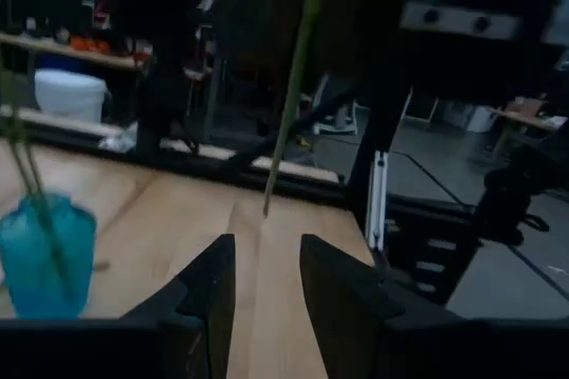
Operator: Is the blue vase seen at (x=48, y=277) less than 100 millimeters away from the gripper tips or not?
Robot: No.
